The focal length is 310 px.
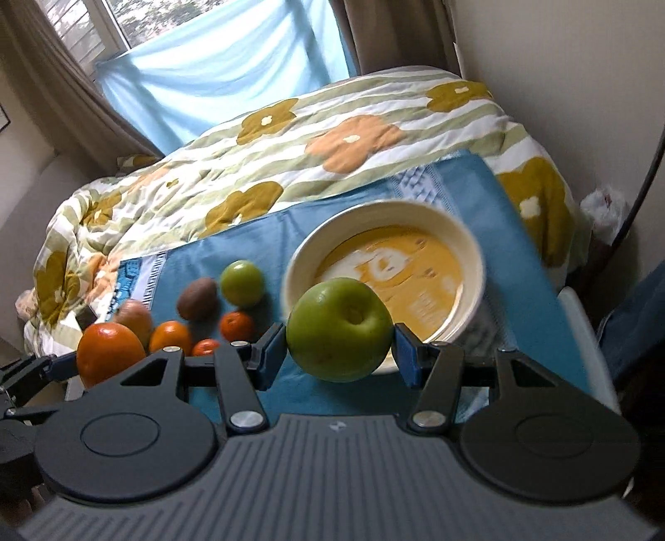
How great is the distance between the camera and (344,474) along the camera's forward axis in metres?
0.043

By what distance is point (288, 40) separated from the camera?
1284 millimetres

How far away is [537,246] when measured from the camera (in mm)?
522

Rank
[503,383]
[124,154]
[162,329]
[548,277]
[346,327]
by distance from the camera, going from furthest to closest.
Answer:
[124,154]
[162,329]
[548,277]
[346,327]
[503,383]

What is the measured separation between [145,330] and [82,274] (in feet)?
2.787

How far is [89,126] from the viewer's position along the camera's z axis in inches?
49.68

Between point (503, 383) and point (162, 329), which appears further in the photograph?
point (162, 329)

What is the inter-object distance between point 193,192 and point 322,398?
0.971 metres

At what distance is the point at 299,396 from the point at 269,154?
2.861 ft

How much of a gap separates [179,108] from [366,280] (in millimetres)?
1665

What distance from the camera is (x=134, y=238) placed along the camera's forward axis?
0.996m

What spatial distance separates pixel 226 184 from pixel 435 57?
114.3cm

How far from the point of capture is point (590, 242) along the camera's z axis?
0.598m

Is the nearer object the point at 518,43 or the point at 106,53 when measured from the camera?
the point at 518,43

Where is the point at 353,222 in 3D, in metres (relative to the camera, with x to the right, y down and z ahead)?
(0.021, -0.040, 0.371)

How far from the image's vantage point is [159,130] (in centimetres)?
150.7

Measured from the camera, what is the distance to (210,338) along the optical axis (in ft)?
1.069

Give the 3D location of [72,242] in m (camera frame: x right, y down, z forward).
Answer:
(-1.041, -0.050, 0.894)

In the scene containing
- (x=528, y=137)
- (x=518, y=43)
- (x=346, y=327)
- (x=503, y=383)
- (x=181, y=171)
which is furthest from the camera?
(x=181, y=171)

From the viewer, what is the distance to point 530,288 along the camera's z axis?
0.264 meters

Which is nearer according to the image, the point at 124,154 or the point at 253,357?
the point at 253,357

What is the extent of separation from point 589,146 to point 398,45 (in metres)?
1.006

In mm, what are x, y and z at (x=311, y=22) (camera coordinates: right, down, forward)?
(-126, -1163, 1230)
